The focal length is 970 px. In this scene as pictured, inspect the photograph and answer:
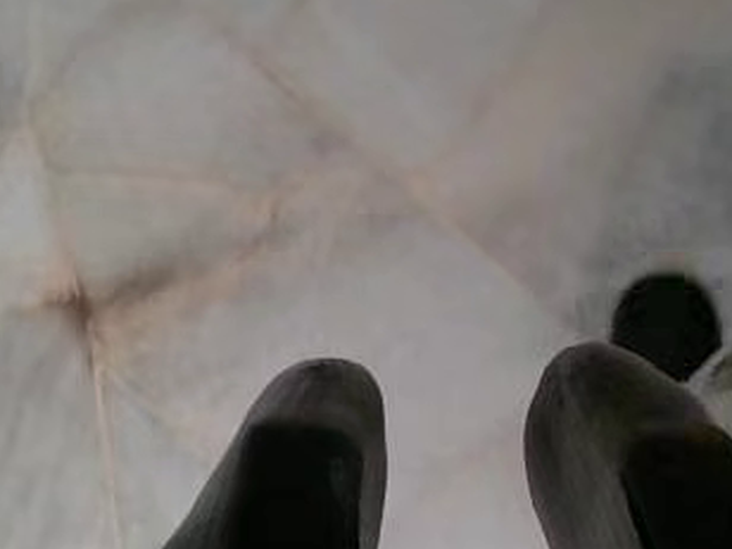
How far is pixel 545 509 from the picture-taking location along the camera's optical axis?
0.095 meters

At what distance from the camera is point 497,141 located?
2.160 ft

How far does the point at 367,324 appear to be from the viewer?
671 millimetres

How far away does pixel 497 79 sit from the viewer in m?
0.660

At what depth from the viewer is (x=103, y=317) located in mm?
709

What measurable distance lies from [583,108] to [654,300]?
0.136 metres

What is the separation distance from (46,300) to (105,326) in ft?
0.166

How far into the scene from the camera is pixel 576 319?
0.647 metres

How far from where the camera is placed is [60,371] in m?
0.716

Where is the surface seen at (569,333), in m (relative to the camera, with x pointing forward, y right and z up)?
(0.648, 0.136, -0.040)

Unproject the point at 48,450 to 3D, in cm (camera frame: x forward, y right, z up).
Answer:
(71.7, -23.4, -13.0)

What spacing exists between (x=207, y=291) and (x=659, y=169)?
32.0 cm

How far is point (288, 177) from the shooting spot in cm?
68.4

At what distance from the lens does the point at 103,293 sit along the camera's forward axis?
710mm

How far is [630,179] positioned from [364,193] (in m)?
0.178

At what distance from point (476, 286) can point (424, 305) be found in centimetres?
3.8

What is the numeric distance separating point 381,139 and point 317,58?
7.3 cm

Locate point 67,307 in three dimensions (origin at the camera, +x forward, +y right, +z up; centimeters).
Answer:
(71.5, -21.7, -2.5)
